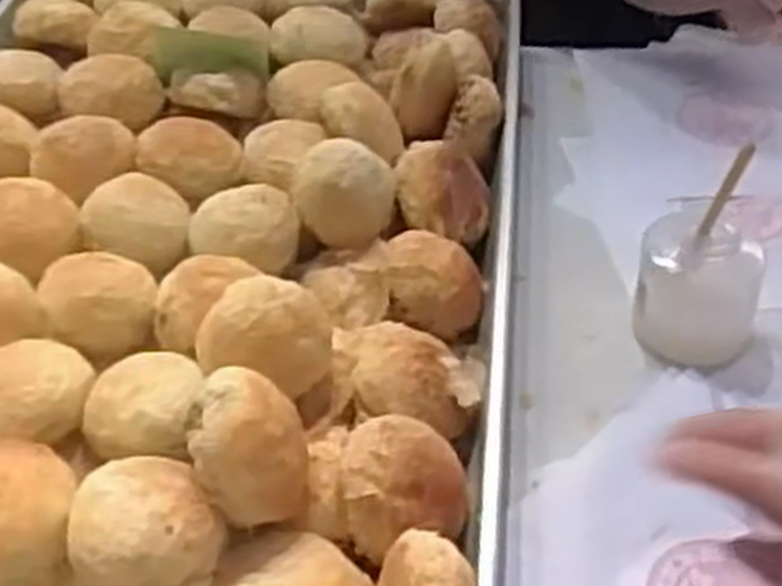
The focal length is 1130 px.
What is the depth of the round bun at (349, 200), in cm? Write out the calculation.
Edges: (343, 137), (343, 249)
True span: about 6.5 cm
Span in pixels = 249 - 137 = 112 px
Distance from the camera = focal length * true span / span in pixels = 1130 * 6.5 / 112 = 65.6 cm
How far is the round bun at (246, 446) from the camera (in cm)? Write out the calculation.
Edges: (244, 367), (244, 527)
True span: about 7.2 cm
Span in pixels = 527 - 367 = 160 px
Distance from the camera = focal length * true span / span in pixels = 1130 * 7.2 / 160 = 50.9 cm
